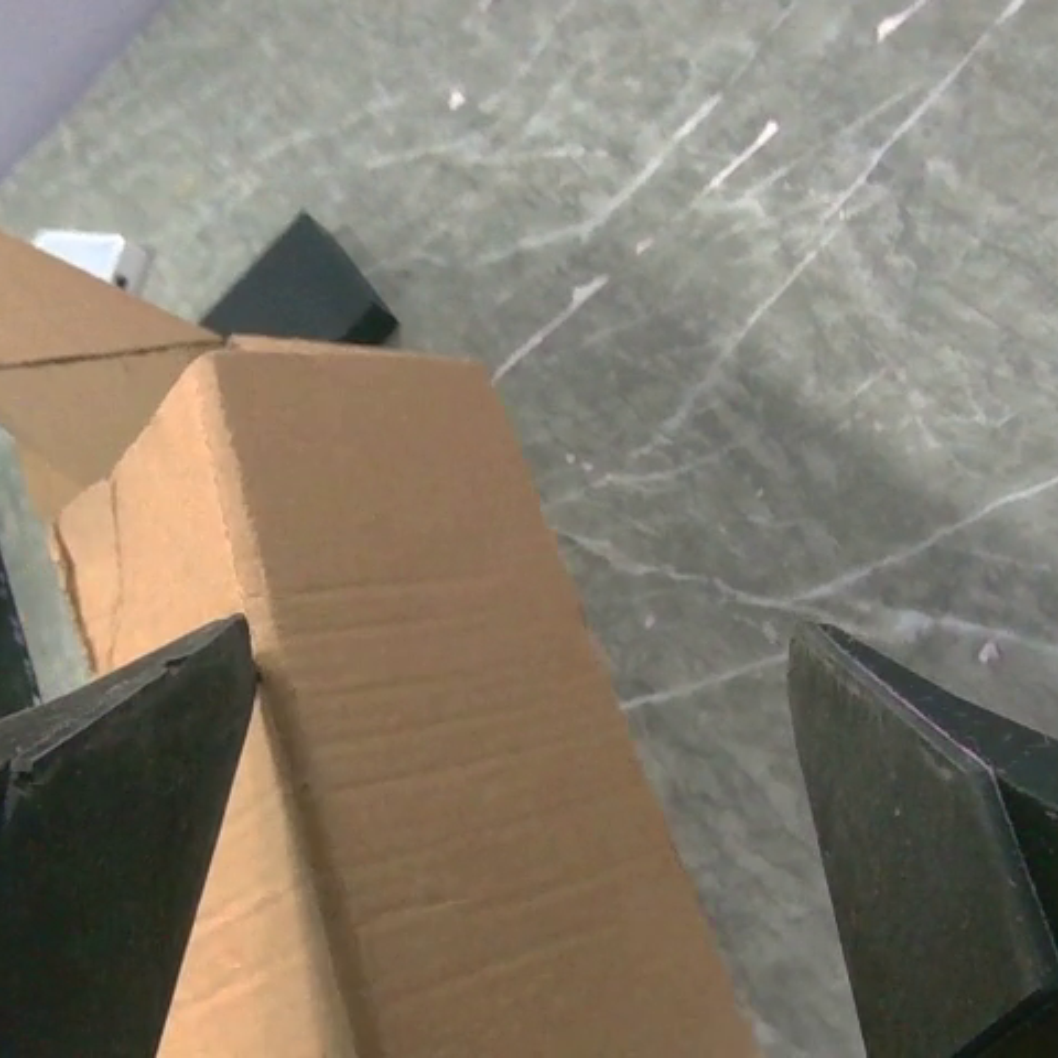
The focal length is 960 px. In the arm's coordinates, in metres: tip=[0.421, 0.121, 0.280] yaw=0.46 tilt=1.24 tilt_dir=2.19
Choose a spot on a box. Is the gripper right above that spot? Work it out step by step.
Box: pixel (452, 913)
Spot straight below the gripper: (601, 677)
Offset right in the picture ≈ -0.014 m
Offset up in the picture ≈ -0.040 m
Picture right, in the arm's axes = (cos(yaw), sin(yaw)) = (cos(0.46), sin(0.46)) = (0.896, 0.444)
Picture up, in the arm's axes = (-sin(yaw), cos(yaw)) = (-0.444, 0.896)
Move = offset right × picture right + offset up × picture up = -0.014 × (0.896, 0.444) + (-0.040) × (-0.444, 0.896) = (0.005, -0.042) m
Target = tip + move = (0.421, 0.121) + (0.005, -0.042) = (0.426, 0.079) m
Distance to move = √(0.005² + (-0.042)²) = 0.042 m
Lined up (within 0.02 m)? 0.042 ≥ 0.02, so no
